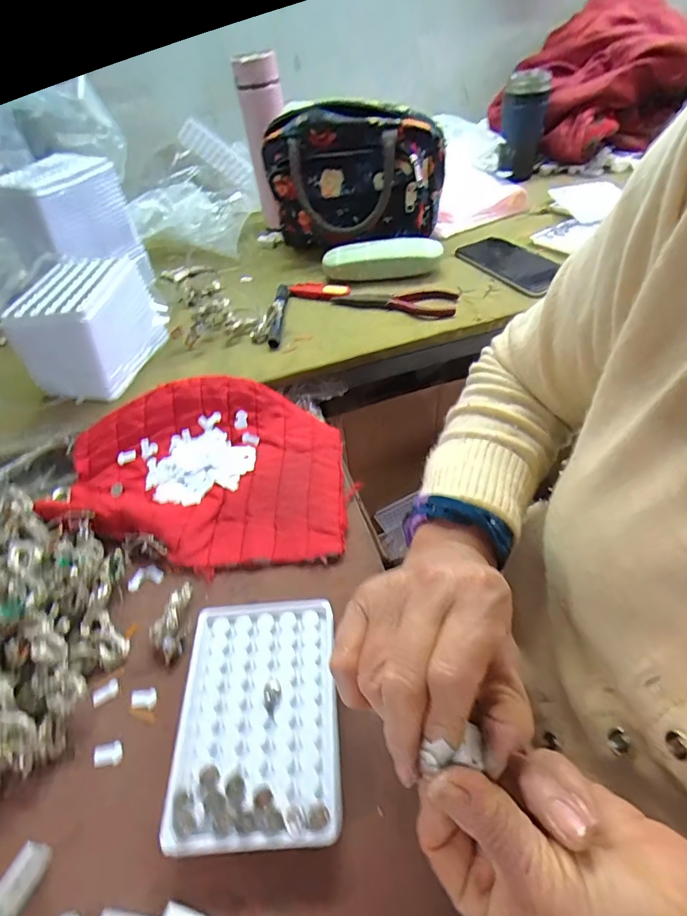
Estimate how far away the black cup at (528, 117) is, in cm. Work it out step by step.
Edges: (537, 67), (516, 182)
Physical size ~ 20.4 cm
Size in pixels = sqrt((537 - 516)**2 + (182 - 67)**2) = 117 px
Focal length ~ 440 px
Distance = focal length * physical size / size in pixels = 440 * 20.4 / 117 = 76.7 cm
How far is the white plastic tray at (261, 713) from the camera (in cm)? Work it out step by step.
Edges: (250, 604), (250, 852)
Physical size ~ 15.7 cm
Size in pixels = 852 - 604 = 248 px
Distance = focal length * physical size / size in pixels = 440 * 15.7 / 248 = 27.9 cm
